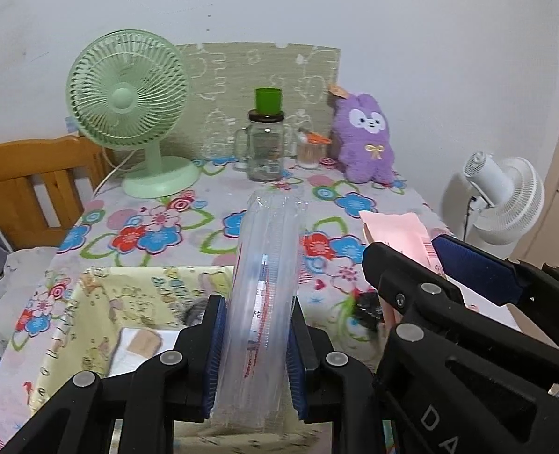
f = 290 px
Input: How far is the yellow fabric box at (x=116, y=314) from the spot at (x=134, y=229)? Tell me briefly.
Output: About 8.4in.
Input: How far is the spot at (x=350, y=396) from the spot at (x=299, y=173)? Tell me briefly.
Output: About 23.0in.
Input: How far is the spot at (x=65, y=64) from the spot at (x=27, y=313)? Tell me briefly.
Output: About 22.4in.
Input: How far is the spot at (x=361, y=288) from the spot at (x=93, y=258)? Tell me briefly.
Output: About 15.3in.
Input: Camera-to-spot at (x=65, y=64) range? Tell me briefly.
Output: Approximately 18.1in.
